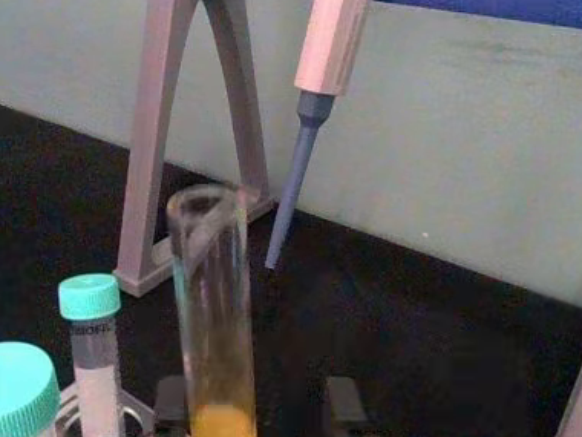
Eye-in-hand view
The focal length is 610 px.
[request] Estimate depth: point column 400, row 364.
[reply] roughly 370mm
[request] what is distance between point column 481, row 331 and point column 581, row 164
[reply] roughly 123mm
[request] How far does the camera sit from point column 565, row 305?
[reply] roughly 430mm
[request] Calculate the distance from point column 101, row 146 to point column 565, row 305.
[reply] roughly 455mm
